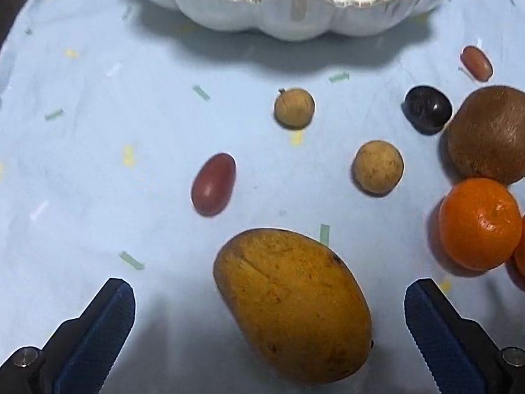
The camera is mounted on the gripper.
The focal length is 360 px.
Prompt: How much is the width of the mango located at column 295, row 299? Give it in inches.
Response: To grasp the mango located at column 295, row 299, the gripper must open about 1.9 in.

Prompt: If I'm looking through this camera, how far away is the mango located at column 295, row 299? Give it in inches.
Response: The range from the camera to the mango located at column 295, row 299 is 5.0 in.

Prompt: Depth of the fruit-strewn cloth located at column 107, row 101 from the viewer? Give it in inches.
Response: The camera sees the fruit-strewn cloth located at column 107, row 101 at a depth of 8.5 in.

